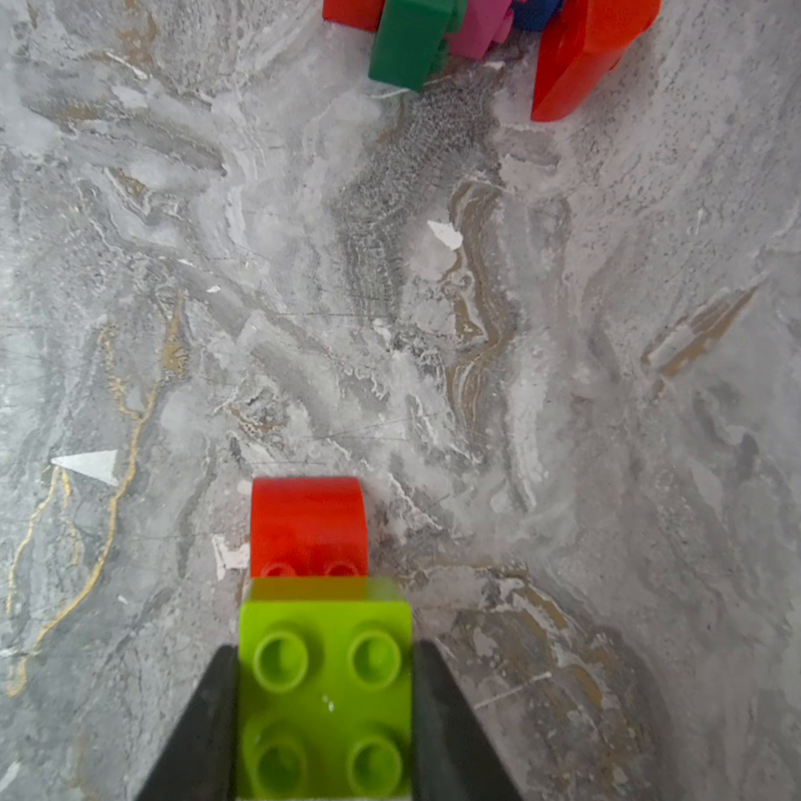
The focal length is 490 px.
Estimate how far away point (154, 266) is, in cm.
15.6
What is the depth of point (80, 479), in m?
0.147
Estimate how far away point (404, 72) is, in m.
0.164
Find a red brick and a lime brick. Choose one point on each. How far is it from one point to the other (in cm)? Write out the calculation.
Red brick: pixel (307, 522), depth ≈ 13.1 cm
Lime brick: pixel (326, 689), depth ≈ 8.7 cm
Offset in the image plane ≈ 1.8 cm
Depth offset = 13.1 − 8.7 = 4.4 cm
Distance = √(offset in the image plane² + depth offset²) = √(1.8² + 4.4²) = 4.8 cm
